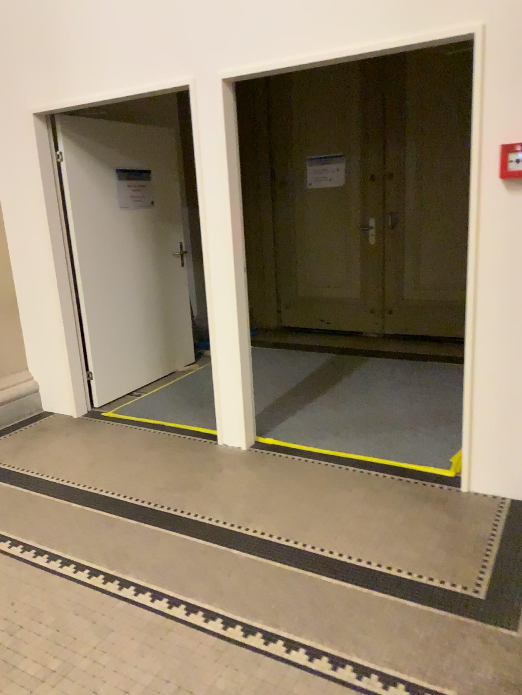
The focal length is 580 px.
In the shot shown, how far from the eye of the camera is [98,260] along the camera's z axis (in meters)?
4.09

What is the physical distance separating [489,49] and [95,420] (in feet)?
10.3

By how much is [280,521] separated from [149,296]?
8.38 feet

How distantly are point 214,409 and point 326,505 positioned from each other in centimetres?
95

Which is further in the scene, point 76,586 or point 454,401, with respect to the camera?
point 454,401

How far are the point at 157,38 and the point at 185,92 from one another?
0.97 ft

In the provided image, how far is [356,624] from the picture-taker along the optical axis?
192cm

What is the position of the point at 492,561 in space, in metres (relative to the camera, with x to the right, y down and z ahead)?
(0.89, 0.85, 2.20)

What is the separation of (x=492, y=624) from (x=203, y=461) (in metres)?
1.72

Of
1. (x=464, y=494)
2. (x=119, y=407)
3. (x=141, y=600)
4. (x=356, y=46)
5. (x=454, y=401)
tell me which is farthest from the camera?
(x=119, y=407)

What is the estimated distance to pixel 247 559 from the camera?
7.58ft

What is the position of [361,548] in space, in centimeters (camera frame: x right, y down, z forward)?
(41, 85, 233)

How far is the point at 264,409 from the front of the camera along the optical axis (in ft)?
12.8

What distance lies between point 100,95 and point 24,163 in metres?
0.81

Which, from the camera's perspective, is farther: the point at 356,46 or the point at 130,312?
the point at 130,312

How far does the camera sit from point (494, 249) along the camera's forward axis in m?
2.41

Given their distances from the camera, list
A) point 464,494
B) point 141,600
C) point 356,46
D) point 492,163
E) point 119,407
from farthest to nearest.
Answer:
point 119,407
point 464,494
point 356,46
point 492,163
point 141,600

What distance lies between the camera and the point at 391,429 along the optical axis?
11.3 feet

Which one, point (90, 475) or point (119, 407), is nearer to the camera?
point (90, 475)

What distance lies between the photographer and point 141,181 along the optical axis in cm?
443

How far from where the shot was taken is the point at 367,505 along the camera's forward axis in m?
2.67

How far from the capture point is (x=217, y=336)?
3232mm

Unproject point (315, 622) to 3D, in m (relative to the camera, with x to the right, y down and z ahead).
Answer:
(0.19, 0.95, 1.94)
